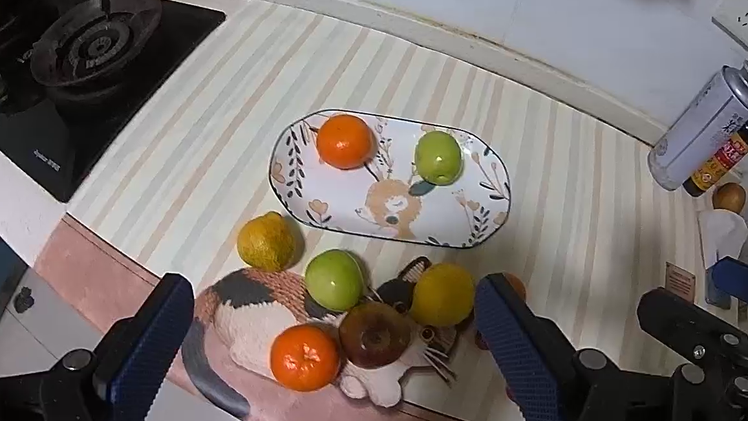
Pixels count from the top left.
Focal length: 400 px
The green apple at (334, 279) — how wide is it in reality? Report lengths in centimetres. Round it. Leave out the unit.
6
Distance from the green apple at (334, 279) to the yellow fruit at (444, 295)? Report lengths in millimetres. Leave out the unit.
103
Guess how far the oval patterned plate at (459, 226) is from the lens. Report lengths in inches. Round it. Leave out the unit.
17
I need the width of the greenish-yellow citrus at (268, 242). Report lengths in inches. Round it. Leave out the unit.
2
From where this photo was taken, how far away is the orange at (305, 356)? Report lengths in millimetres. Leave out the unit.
318
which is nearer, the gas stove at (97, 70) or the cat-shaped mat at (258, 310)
cat-shaped mat
